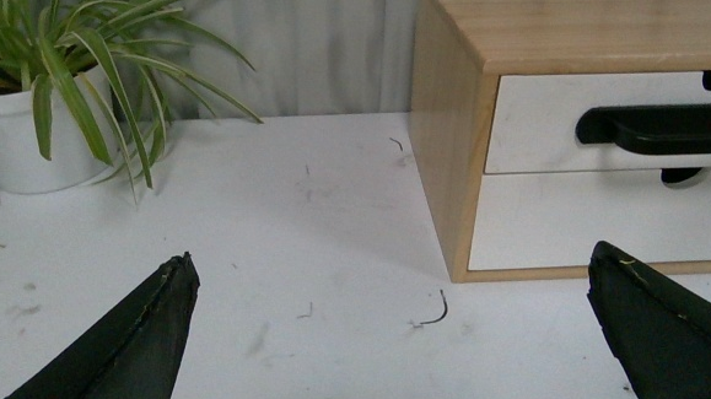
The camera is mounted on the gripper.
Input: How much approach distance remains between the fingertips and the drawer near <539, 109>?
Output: 22.2cm
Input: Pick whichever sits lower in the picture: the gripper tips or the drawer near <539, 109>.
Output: the gripper tips
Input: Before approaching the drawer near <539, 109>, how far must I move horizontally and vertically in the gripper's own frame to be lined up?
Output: right 13.1cm, down 7.7cm
